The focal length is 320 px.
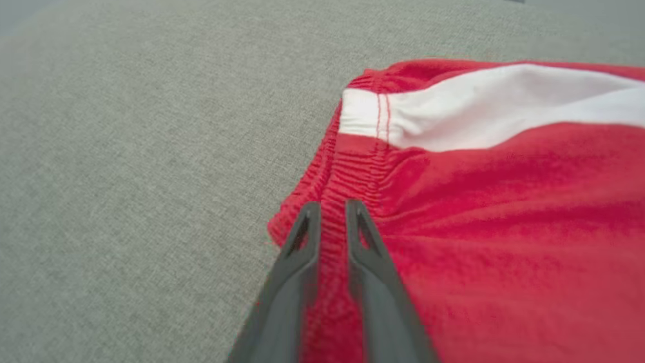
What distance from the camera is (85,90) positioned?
9.01 inches

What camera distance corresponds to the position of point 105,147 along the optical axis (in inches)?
7.56

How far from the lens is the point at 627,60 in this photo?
19.0 centimetres

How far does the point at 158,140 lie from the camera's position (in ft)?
0.618

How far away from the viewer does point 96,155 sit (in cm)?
18.9

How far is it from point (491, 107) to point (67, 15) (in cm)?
41.6

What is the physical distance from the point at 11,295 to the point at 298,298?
0.174 m

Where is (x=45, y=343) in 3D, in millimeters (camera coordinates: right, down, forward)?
(-124, 73, 135)

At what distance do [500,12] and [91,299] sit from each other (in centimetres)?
31.3

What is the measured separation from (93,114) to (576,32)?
1.094 feet

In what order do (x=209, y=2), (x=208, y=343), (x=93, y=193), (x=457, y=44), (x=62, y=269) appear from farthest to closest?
(x=209, y=2) → (x=457, y=44) → (x=93, y=193) → (x=62, y=269) → (x=208, y=343)

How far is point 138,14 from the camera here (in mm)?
291

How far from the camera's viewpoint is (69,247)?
0.158 m

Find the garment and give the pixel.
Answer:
(552,211)

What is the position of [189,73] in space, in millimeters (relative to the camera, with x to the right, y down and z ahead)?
(-94, -76, 222)

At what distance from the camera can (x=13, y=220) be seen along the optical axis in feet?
0.568

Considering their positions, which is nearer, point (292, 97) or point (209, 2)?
point (292, 97)

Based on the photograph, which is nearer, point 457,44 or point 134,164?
point 134,164
